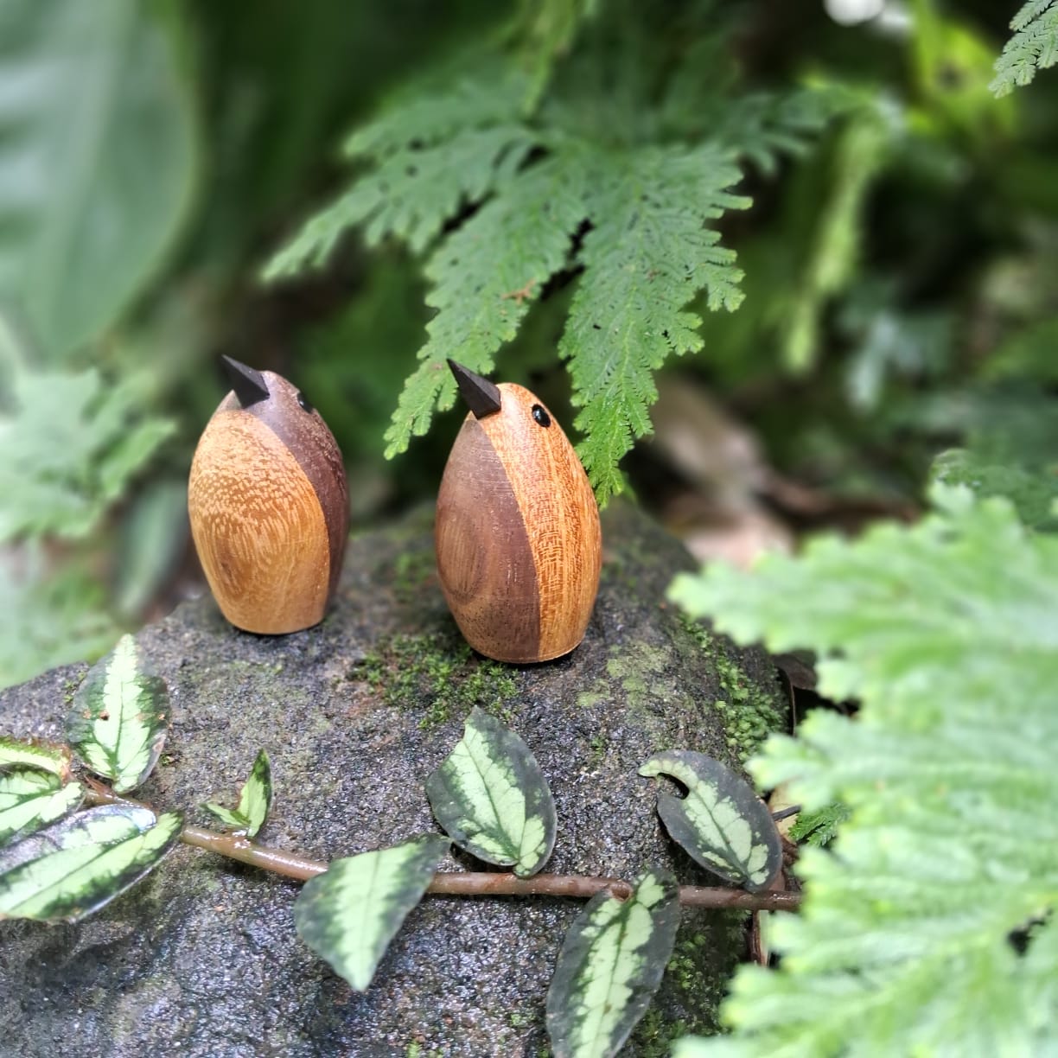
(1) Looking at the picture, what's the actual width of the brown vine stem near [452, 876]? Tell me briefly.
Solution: Close to 0.5 centimeters.
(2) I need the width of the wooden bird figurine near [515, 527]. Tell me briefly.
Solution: About 4.0 centimeters.
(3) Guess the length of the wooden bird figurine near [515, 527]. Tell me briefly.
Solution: Around 6.7 centimeters long.
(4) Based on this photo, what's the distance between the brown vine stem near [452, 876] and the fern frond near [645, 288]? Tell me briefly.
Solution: roughly 15.0 centimeters
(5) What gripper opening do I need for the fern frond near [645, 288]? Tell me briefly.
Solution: Close to 3.9 centimeters.
